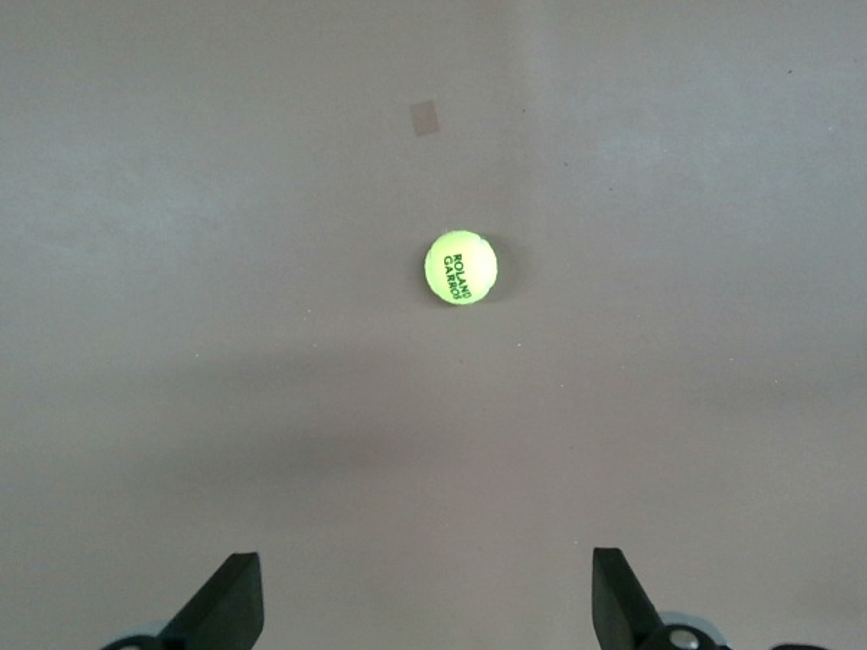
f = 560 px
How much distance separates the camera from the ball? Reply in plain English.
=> Roughly 513 mm.
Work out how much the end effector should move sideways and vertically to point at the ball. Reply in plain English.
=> 6 mm to the right and 105 mm up, roughly.
